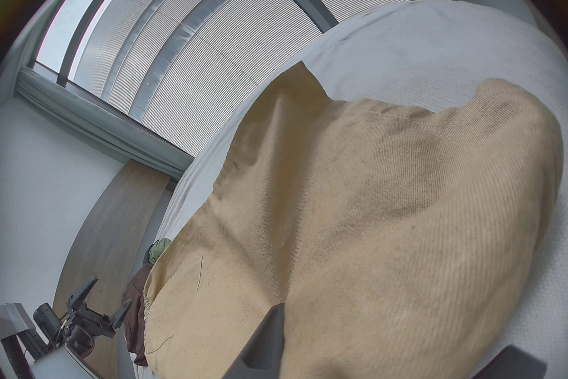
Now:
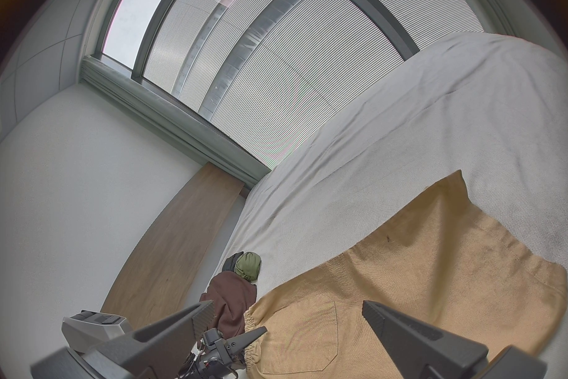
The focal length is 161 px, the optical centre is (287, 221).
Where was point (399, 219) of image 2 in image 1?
[241, 138]
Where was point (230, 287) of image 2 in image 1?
[145, 278]
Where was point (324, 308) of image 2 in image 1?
[193, 266]
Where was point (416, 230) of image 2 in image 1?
[258, 143]
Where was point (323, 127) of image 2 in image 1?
[240, 105]
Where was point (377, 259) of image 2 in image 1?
[229, 192]
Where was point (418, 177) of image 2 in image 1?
hidden
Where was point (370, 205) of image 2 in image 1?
hidden
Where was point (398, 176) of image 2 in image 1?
hidden
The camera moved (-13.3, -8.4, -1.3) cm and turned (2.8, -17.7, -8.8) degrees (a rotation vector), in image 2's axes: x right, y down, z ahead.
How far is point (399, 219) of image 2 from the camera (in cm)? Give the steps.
In image 1: (241, 138)
Lens distortion: too large to triangulate
Estimated depth ≈ 18.6 cm
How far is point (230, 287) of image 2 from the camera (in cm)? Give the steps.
In image 1: (145, 278)
Lens distortion: too large to triangulate
Estimated depth ≈ 49.7 cm
